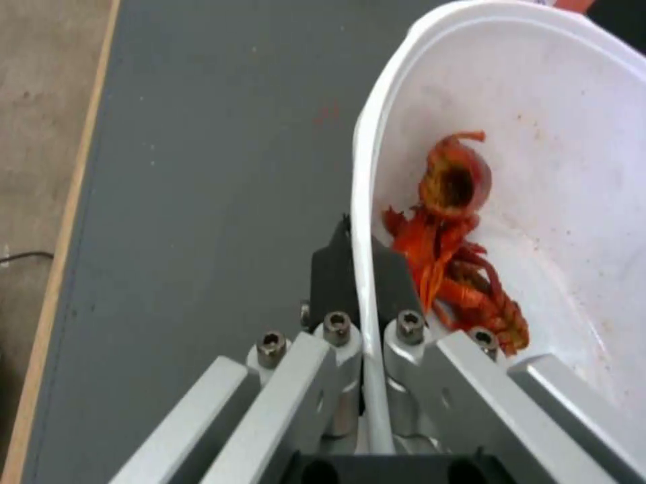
> Along the viewing direction, how far away is point <134, 253>?
about 15.2 cm
> Compute the depth of point <177, 249> in camera coordinates.
about 15.9 cm
> Say the depth of point <155, 284>.
about 15.0 cm
